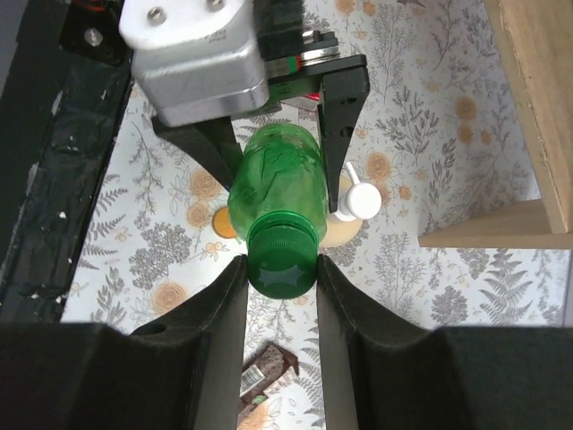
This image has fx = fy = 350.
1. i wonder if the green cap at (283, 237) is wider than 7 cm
No.
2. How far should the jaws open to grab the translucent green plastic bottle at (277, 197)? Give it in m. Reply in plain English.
Width-wise, the translucent green plastic bottle at (277, 197) comes in at 0.052 m.
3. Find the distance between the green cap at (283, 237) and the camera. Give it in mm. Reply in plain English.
In this image, the depth of the green cap at (283, 237) is roughly 139 mm.
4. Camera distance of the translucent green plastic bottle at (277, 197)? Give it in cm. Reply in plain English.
The translucent green plastic bottle at (277, 197) appears at a camera distance of 17.1 cm.
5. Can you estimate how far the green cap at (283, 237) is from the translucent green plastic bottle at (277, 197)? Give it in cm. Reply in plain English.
The distance separating the translucent green plastic bottle at (277, 197) and the green cap at (283, 237) is roughly 3.7 cm.
